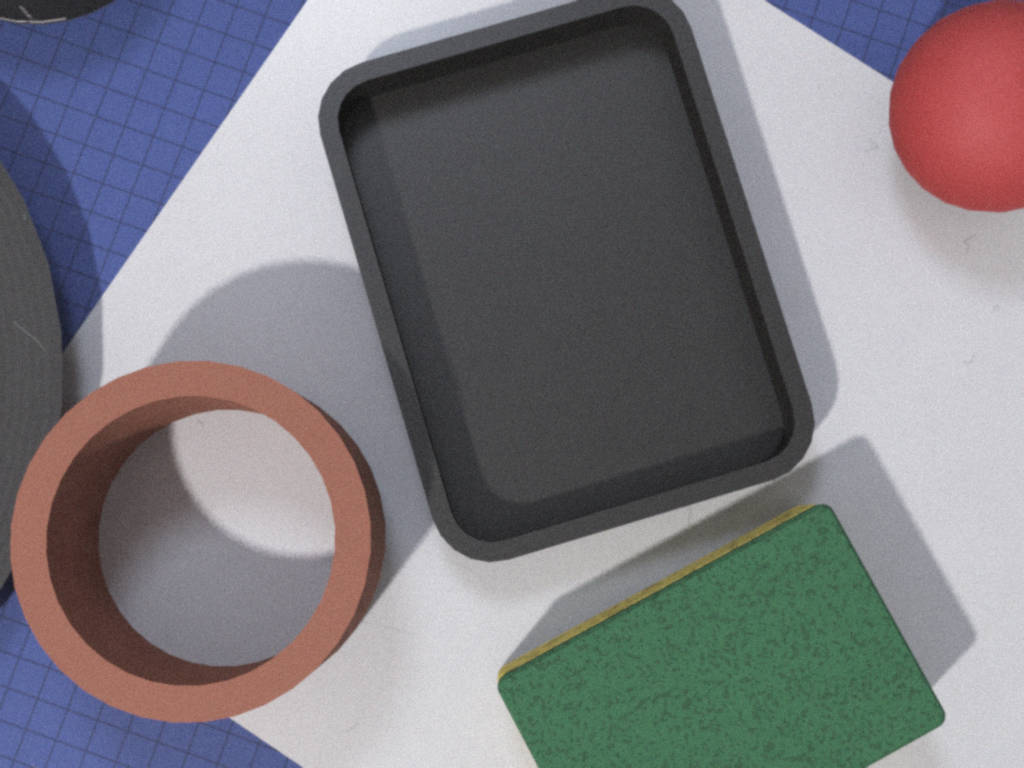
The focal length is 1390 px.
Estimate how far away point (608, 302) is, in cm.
41.8
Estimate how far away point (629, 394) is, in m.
0.415
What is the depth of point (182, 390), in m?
0.369
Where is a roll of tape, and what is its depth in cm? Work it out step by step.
Location: (72, 555)
Opposite edges: (51, 657), (335, 420)
Size in pixels = √((335 - 51)² + (657 - 420)²) = 370 px
Real size ≈ 9.6 cm
Depth = focal length × real size / size in pixels = 1390 × 9.6 / 370 = 36.1 cm
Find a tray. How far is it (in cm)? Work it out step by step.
Location: (564, 275)
Opposite edges: (491, 25), (639, 519)
Size in pixels = √((639 - 491)² + (519 - 25)²) = 516 px
Real size ≈ 15.1 cm
Depth = focal length × real size / size in pixels = 1390 × 15.1 / 516 = 40.7 cm
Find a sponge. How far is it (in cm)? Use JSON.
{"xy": [732, 665], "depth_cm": 38.1}
